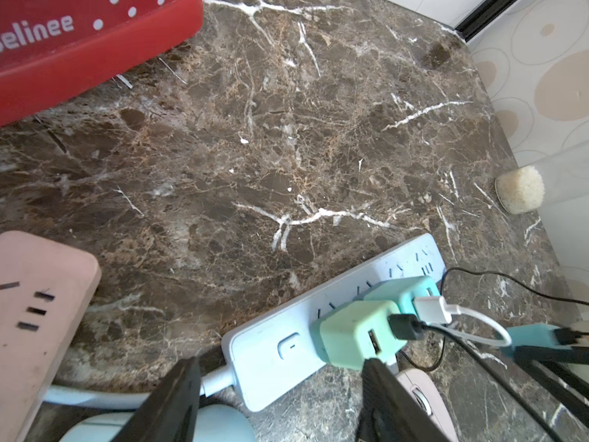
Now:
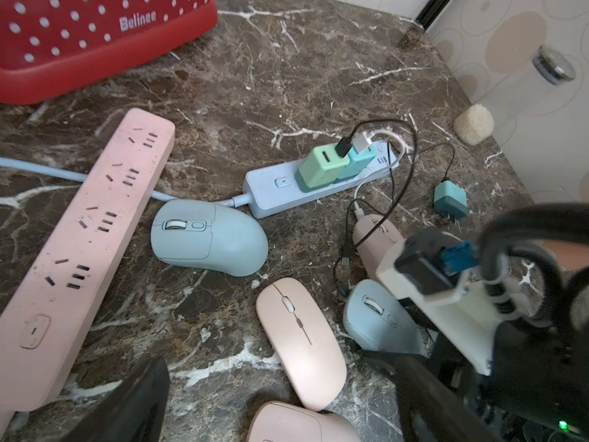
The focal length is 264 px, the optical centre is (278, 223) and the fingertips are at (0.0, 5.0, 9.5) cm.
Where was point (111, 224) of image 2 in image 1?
out of view
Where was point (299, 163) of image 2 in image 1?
[318, 300]
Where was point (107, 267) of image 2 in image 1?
out of view
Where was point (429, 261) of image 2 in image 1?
out of view
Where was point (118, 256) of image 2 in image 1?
out of view
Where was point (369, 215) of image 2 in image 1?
[405, 373]
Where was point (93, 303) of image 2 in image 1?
out of view
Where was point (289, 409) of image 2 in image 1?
out of view
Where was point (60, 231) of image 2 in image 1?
out of view
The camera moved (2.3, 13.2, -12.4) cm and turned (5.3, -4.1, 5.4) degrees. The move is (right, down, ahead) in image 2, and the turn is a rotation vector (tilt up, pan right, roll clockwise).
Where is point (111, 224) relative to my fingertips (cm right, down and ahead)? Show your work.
Same point in image 1: out of view, so can't triangulate
Depth by eye ≈ 20.6 cm
Right of the camera = (x − centre x) × depth / focal length = (111 − 278) × 20.6 / 264 = -13.0 cm
Down from the camera = (y − centre y) × depth / focal length = (224 − 223) × 20.6 / 264 = 0.1 cm
From the fingertips = (right, down, depth) − fingertips = (-13.0, 0.1, 20.6) − (0.0, 5.0, 9.5) = (-13.0, -4.9, 11.1) cm
Would the fingertips close on that exact spot? no
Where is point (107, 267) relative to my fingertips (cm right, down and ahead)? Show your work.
Same point in image 1: out of view, so can't triangulate
Depth by eye ≈ 19.3 cm
Right of the camera ≈ -12.5 cm
Down from the camera ≈ 3.0 cm
From the fingertips = (right, down, depth) − fingertips = (-12.5, 3.0, 19.3) − (0.0, 5.0, 9.5) = (-12.5, -2.0, 9.8) cm
Would the fingertips close on that exact spot? no
